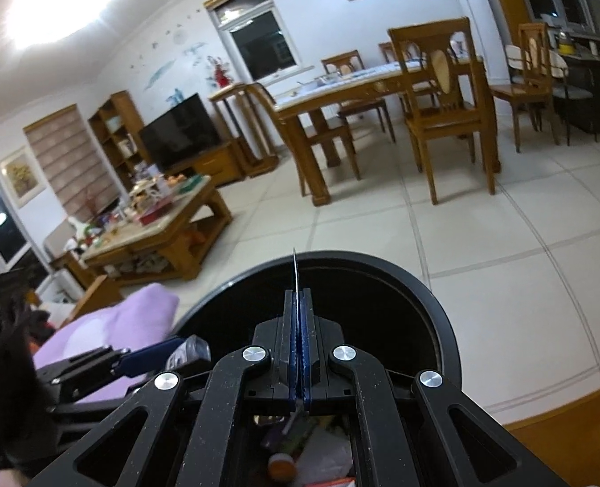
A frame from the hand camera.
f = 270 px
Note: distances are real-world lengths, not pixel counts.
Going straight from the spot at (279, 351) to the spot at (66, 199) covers 424 centimetres.
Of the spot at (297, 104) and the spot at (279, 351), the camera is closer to the spot at (279, 351).
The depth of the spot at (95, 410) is 11 centimetres.
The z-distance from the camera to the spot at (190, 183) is 202 centimetres.
